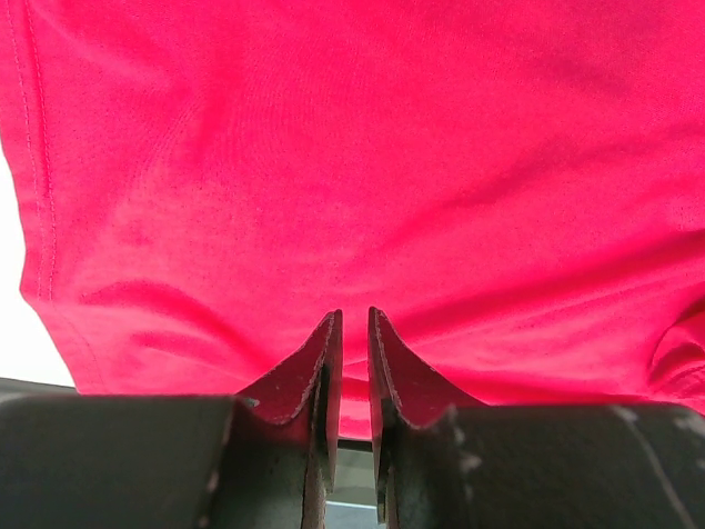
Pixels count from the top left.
(1) What's the depth of the point at (173,312) in this frame?
Solution: 250 mm
(2) Which is at less depth: the point at (479,393) or the point at (90,143)?
Solution: The point at (90,143)
(3) What distance separates the point at (316,230) from the point at (280,203)?
Solution: 22 mm
(4) Would you say the point at (301,46) or the point at (316,230) is farther from the camera?
Solution: The point at (316,230)
(5) Does the point at (240,341) lie beyond 570 mm of the camera?
Solution: No
(6) What's the camera depth reading for the point at (280,203)?
Solution: 198 mm
